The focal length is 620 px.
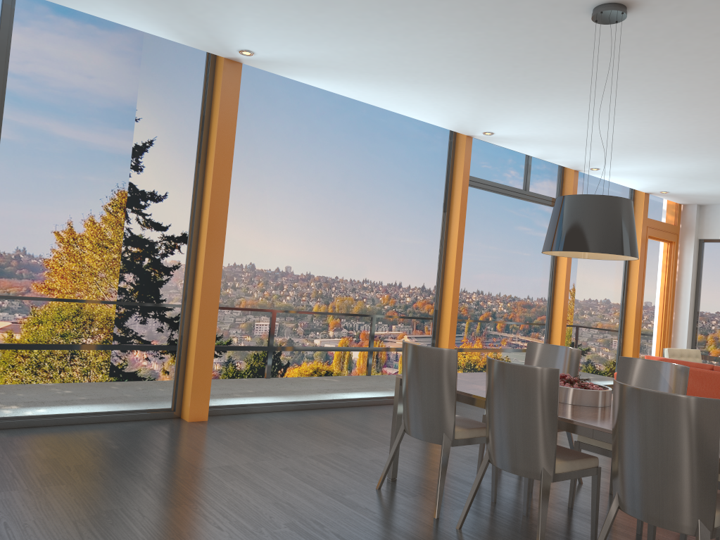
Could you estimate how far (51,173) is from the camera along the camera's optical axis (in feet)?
15.6

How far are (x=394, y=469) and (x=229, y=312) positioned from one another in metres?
2.29

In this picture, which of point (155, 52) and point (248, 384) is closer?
point (155, 52)

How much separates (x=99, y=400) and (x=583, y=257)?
3.87m

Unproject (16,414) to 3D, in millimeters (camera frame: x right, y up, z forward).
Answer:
(-2574, -1081, 4689)

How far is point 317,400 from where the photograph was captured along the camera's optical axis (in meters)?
6.37

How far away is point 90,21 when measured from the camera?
4.89 metres

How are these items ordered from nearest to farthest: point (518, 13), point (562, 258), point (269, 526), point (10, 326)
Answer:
1. point (269, 526)
2. point (518, 13)
3. point (10, 326)
4. point (562, 258)

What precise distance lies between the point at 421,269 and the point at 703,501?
188 inches

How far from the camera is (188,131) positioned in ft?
17.8

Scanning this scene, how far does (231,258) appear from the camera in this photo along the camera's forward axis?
18.8 ft

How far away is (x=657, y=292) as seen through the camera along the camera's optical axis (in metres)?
10.5

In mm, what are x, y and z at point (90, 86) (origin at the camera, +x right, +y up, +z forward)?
(-2126, 1444, 4911)

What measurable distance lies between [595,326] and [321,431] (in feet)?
18.6

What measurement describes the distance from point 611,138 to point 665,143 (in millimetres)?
615

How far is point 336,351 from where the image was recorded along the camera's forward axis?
650 cm

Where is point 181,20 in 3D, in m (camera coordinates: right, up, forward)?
(-1.33, 1.87, 4.66)

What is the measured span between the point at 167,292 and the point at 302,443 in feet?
5.68

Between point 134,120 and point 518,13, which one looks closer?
point 518,13

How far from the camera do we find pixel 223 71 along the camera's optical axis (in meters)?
5.39

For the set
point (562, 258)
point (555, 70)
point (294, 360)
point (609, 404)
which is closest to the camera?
point (609, 404)

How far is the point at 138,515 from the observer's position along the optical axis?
128 inches
